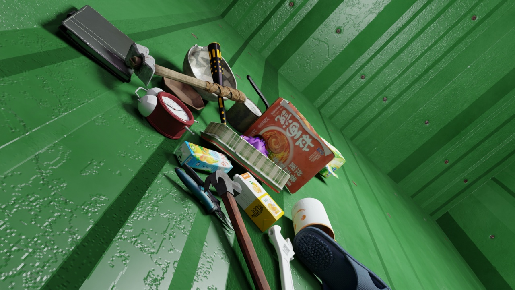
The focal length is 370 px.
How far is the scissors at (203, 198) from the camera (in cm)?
64.4
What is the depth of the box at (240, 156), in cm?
83.4
